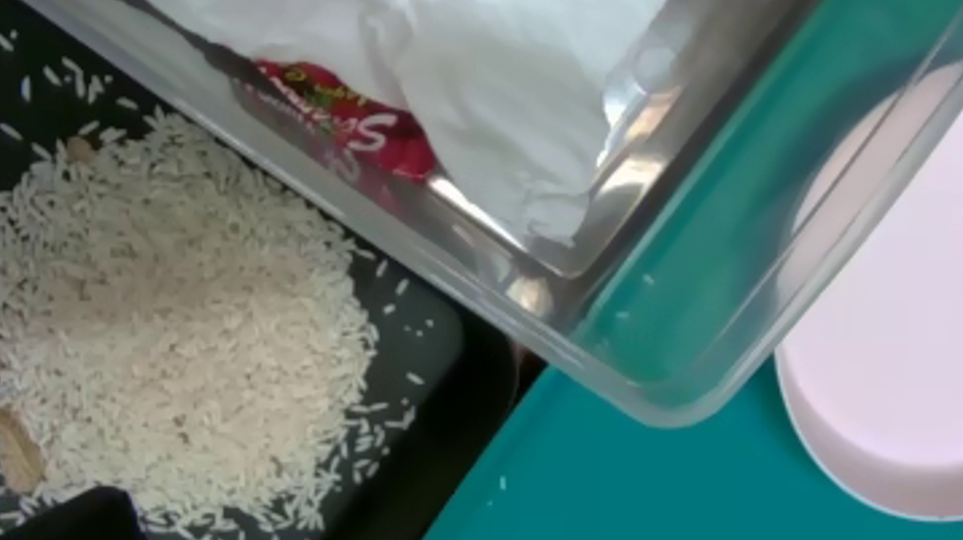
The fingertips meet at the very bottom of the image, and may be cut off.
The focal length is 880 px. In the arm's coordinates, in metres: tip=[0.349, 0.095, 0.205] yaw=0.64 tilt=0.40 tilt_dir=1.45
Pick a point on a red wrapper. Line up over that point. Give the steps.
Red wrapper: at (334, 106)
Where the gripper would land: (420, 284)
Offset right in the picture ~ -0.017 m
Offset up in the picture ~ 0.040 m
Picture right, in the arm's axes = (cos(yaw), sin(yaw)) = (cos(0.64), sin(0.64)) = (0.802, 0.597)
Picture up, in the arm's axes = (-sin(yaw), cos(yaw)) = (-0.597, 0.802)
Move = offset right * picture right + offset up * picture up = -0.017 * (0.802, 0.597) + 0.040 * (-0.597, 0.802) = (-0.038, 0.022) m
Target = tip + move = (0.349, 0.095) + (-0.038, 0.022) = (0.311, 0.117) m
Distance to move = sqrt((-0.038)**2 + 0.022**2) = 0.044 m
Already lined up (within 0.02 m)? 0.044 >= 0.02, so no
